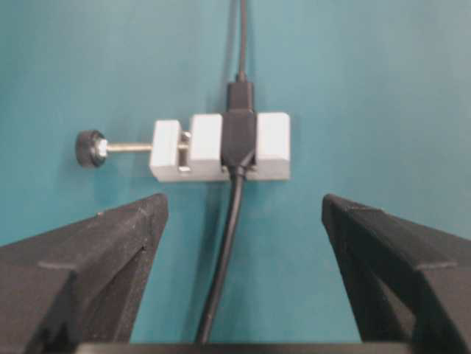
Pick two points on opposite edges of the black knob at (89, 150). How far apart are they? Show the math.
Physical size ≈ 1.9 cm
Edges: (89, 130), (90, 167)
Size in the image = √((90 - 89)² + (167 - 130)²) = 37 px
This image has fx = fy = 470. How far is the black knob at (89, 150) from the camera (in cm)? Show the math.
Depth = focal length · physical size / size in the image = 470 · 1.9 / 37 = 24.1 cm
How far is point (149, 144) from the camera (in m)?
0.253
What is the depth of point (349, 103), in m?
0.251
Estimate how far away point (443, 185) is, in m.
0.225
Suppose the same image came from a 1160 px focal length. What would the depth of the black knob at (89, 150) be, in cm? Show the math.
Depth = focal length · physical size / size in the image = 1160 · 1.9 / 37 = 59.6 cm
